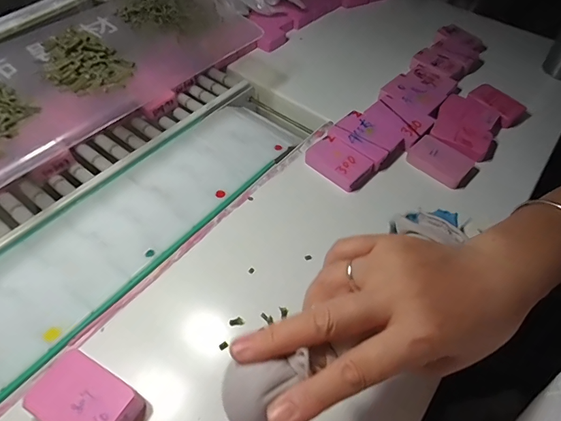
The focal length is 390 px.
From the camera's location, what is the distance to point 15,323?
0.352 m

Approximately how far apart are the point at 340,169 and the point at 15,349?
338 mm

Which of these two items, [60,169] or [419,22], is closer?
[60,169]

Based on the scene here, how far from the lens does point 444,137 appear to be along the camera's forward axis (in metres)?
0.473

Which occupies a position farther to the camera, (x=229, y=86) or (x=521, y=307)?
(x=229, y=86)

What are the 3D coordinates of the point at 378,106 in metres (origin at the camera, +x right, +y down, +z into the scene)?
(0.131, -0.139, 0.502)

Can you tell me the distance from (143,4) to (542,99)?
2.002 ft

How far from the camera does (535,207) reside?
289mm

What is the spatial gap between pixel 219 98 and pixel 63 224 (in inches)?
9.79

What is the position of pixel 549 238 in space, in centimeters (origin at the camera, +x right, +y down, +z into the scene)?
(18.7, 2.0, 25.7)

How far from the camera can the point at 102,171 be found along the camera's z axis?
46.3cm

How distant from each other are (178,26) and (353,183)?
10.75 inches

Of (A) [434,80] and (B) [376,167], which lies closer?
(B) [376,167]

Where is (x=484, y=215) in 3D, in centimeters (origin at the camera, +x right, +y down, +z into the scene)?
(39.5, 0.9, 72.3)

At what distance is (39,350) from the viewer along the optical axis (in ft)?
1.118

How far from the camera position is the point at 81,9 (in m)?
0.478

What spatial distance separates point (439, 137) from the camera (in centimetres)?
47.4

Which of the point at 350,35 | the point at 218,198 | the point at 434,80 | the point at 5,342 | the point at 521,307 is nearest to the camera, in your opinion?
the point at 521,307

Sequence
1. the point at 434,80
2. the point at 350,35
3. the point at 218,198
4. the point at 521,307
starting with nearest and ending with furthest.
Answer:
1. the point at 521,307
2. the point at 218,198
3. the point at 434,80
4. the point at 350,35

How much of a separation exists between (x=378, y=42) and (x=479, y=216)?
400 millimetres

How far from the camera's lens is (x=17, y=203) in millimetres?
439

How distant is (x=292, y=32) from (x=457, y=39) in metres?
0.278

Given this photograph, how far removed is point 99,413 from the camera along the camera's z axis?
0.972ft
